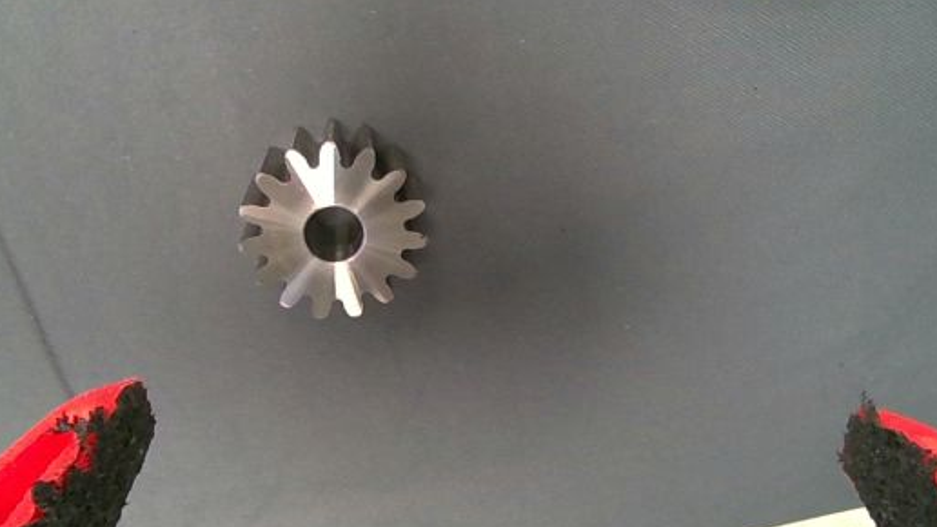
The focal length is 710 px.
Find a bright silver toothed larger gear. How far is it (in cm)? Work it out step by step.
Position in the image: (333, 231)
Edges: (281, 151), (389, 299)
Apparent span = √((389 − 281)² + (299 − 151)²) = 183 px
True span ≈ 5.2 cm
Distance = focal length × true span ÷ apparent span = 710 × 5.2 ÷ 183 = 20.2 cm
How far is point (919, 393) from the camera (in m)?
0.284
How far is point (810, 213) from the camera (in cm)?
24.8
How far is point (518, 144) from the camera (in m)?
0.226
